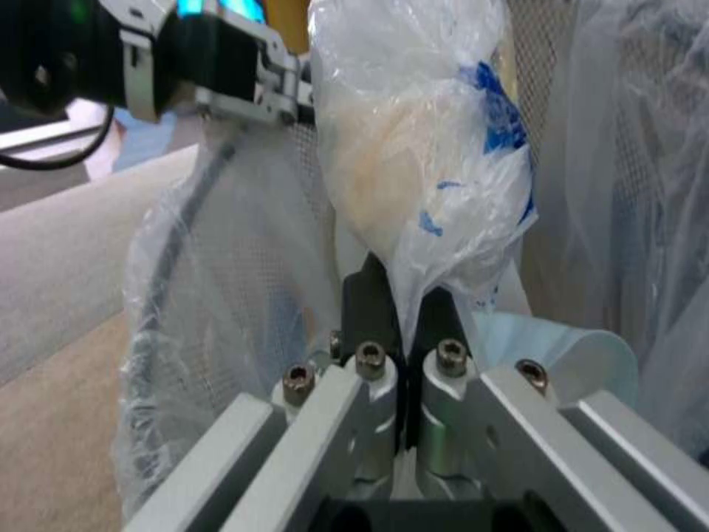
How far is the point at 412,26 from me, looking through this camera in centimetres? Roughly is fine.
13

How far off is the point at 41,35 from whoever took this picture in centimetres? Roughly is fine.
16

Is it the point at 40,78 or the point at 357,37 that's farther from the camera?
point at 40,78

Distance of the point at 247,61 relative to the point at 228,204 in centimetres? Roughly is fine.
6

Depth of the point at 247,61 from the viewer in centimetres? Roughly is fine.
19

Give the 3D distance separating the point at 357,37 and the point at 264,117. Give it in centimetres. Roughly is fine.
9

